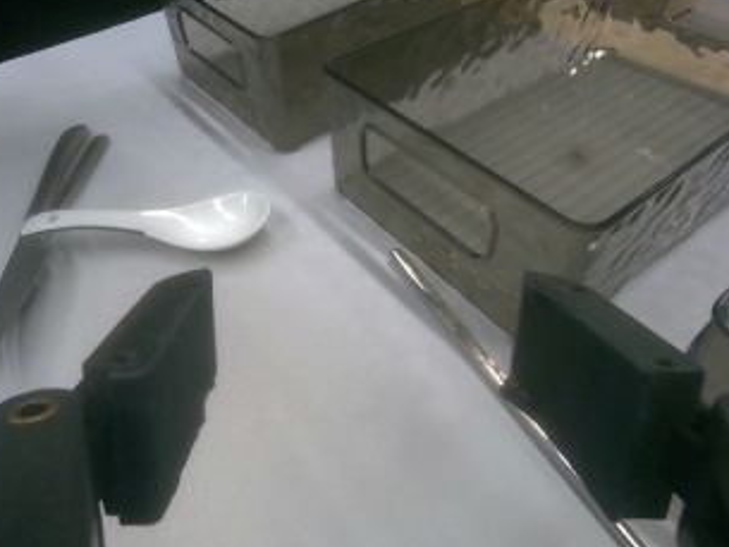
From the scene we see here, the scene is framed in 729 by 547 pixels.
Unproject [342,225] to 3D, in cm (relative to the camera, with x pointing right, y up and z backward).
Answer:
(-1.2, 2.6, -28.7)

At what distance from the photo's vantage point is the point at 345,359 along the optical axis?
0.756ft

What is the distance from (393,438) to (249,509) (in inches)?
2.39

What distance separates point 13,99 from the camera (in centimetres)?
37.9

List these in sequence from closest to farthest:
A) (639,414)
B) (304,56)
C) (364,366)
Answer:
(639,414) → (364,366) → (304,56)

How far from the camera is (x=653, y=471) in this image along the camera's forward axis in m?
0.075

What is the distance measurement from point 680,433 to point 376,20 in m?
0.298

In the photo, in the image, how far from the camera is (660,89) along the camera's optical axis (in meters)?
0.367

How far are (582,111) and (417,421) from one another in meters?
0.247

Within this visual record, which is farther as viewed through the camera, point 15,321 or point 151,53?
point 151,53

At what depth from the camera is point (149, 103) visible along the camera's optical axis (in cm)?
37.2

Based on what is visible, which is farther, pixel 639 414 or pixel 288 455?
pixel 288 455

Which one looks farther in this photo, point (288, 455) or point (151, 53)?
point (151, 53)

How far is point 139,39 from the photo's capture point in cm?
44.0

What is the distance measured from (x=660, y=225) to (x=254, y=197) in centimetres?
19.1

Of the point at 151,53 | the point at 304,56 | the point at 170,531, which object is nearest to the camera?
the point at 170,531

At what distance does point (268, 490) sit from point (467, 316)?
11.6 centimetres

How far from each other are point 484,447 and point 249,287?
0.131m

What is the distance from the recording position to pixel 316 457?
7.94 inches

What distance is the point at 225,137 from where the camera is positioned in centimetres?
34.4

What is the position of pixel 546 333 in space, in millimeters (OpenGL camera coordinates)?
(31, -10, -92)

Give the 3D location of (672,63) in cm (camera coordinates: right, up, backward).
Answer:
(21.1, 14.5, -37.5)

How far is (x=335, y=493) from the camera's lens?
0.633 ft
